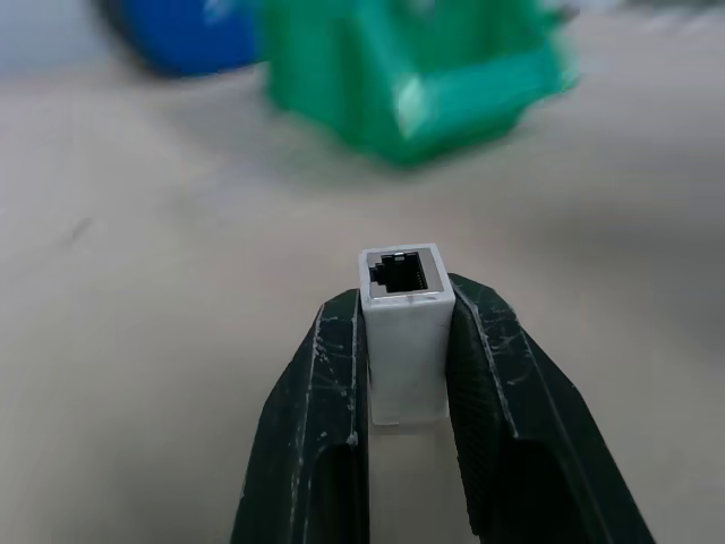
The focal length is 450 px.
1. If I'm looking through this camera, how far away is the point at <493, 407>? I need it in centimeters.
about 6.1 cm
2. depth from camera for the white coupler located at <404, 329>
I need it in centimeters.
about 8.5 cm
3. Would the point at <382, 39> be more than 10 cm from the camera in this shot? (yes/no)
yes
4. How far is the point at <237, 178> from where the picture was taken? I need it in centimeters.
about 22.4 cm
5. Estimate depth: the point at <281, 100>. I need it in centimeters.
about 28.4 cm
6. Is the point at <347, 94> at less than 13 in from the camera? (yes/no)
yes
